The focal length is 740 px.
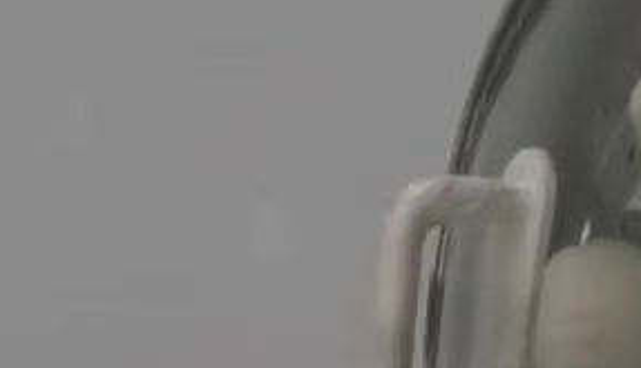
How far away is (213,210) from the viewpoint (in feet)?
1.850

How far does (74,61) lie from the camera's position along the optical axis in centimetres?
55.7

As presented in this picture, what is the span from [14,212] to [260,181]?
186 mm

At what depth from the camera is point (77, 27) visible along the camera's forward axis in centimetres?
56.1

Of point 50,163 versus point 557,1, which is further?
point 50,163

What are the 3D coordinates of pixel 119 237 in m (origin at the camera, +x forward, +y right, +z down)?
(0.546, -0.153, 0.041)

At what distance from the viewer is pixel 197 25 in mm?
581

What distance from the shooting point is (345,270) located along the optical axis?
57.9 centimetres

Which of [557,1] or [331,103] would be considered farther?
[331,103]

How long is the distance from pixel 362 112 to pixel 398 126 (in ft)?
0.102

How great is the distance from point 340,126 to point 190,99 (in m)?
0.120

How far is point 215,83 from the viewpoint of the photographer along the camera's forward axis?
578 mm

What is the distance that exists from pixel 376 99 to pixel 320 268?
5.67 inches

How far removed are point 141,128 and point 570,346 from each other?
0.370 metres

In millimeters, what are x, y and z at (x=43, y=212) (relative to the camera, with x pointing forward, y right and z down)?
(535, -207, 22)

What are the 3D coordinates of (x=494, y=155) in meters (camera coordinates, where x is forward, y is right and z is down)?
(0.342, 0.078, -0.013)

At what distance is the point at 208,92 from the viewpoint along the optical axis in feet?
1.889

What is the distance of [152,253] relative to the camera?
21.63 inches

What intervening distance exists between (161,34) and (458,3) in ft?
0.802

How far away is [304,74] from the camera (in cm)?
59.4
